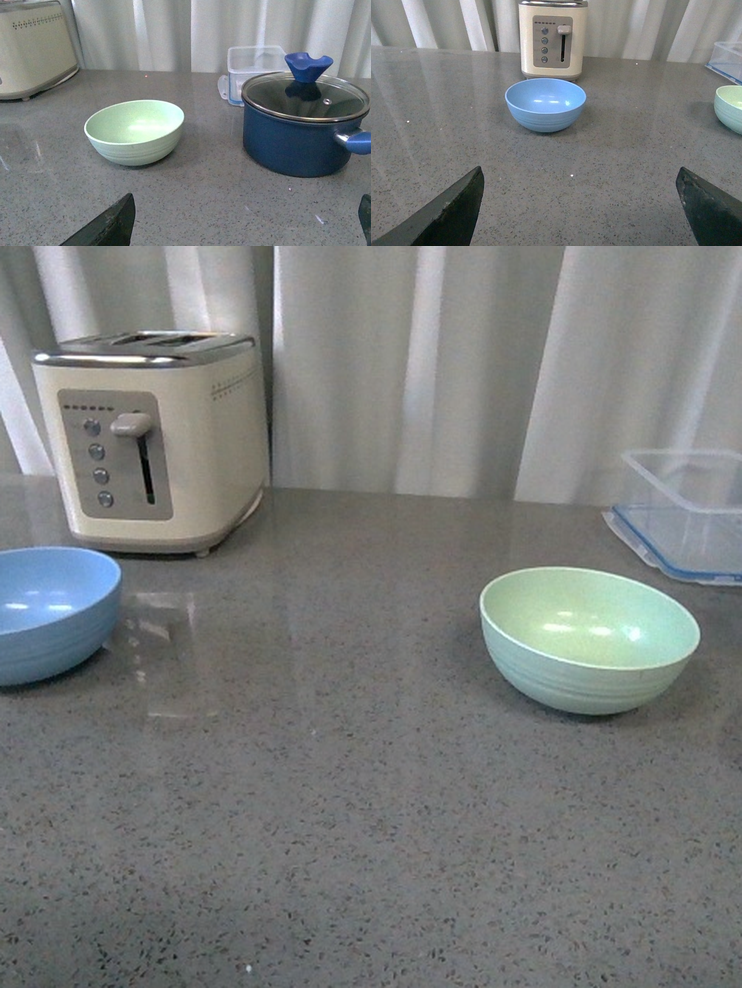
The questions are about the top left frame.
- width (the green bowl at 135,132) (millimetres): 117
